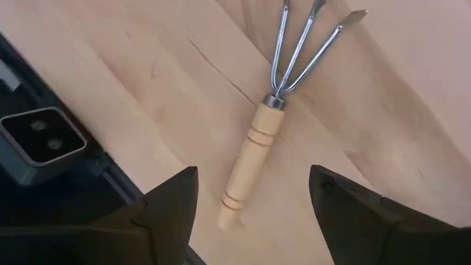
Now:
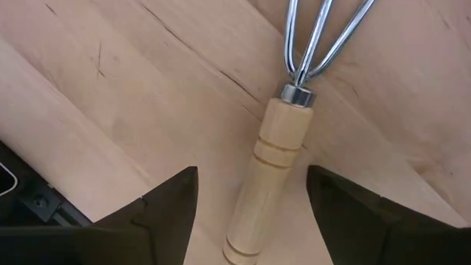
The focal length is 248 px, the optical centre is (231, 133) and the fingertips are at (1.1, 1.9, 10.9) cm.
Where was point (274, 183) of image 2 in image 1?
[259, 155]
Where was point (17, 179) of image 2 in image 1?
[86, 142]
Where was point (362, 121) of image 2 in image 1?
[316, 121]
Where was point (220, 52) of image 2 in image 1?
[233, 72]
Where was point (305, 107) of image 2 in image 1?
[280, 110]
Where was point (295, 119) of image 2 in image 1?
[274, 117]
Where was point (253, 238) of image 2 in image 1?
[243, 190]
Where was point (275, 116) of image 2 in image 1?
[262, 114]
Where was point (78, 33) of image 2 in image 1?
[142, 50]
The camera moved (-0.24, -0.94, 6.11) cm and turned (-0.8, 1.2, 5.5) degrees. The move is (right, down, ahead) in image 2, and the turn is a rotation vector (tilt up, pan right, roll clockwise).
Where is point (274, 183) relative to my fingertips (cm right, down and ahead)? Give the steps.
In image 1: (259, 155)
Lens distortion: small
Corrected for the turn = (259, 155) rotated by (0.8, -1.2, -5.5) degrees = (256, 149)
Disparity in y = 149 − 183 = -34 px
Pixels from centre = 149 − 133 = 16 px
Depth = (focal length × move down − pixels from centre × move ahead) ÷ disparity = (248 × (-0.94) − 16 × 6.11) ÷ (-34) = (-233.12 − 97.76) ÷ (-34) = -330.88 ÷ (-34) = 9.7 cm
Right of the camera = (x − centre x) × depth ÷ focal length = (274 − 231) × 9.7 ÷ 248 = 1.7 cm
Down from the camera = (y − centre y) × depth ÷ focal length = (183 − 133) × 9.7 ÷ 248 = 2.0 cm
From the fingertips = (right, down, depth) − fingertips = (1.7, 2.0, 9.7) − (1.1, 1.9, 10.9) = (0.6, 0.1, -1.2) cm
Between the fingers? yes
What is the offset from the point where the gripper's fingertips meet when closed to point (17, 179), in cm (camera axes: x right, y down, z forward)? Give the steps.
In image 1: (86, 142)
Lens distortion: small
Corrected for the turn = (86, 142) rotated by (0.8, -1.2, -5.5) degrees = (80, 153)
Disparity in x = 80 − 17 = 63 px
Pixels from centre = 80 − 231 = -151 px
Depth = (focal length × move right − pixels from centre × move ahead) ÷ disparity = (248 × (-0.24) − (-151) × 6.11) ÷ 63 = (-59.52 − (-922.61)) ÷ 63 = 863.09 ÷ 63 = 13.7 cm
Right of the camera ≈ -12.0 cm
Down from the camera ≈ 2.6 cm
From the fingertips = (right, down, depth) − fingertips = (-12.0, 2.6, 13.7) − (1.1, 1.9, 10.9) = (-13.1, 0.7, 2.8) cm
Between the fingers? no
